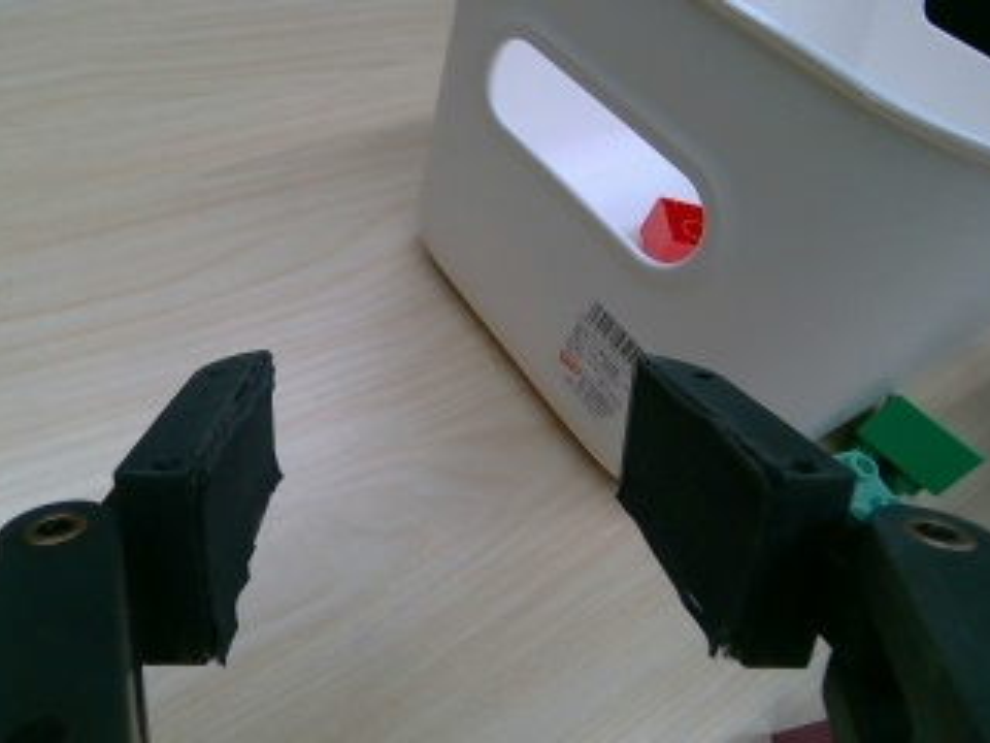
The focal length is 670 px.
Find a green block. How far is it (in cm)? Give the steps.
Position in the image: (904, 434)
Edges: (901, 469), (937, 421)
Size in the image = √((937 - 901)² + (469 - 421)²) = 60 px
Physical size ≈ 2.0 cm
Distance from the camera = focal length · physical size / size in the image = 670 · 2.0 / 60 = 22.3 cm
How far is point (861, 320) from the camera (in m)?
0.144
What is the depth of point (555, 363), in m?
0.225
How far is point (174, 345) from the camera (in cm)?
24.3
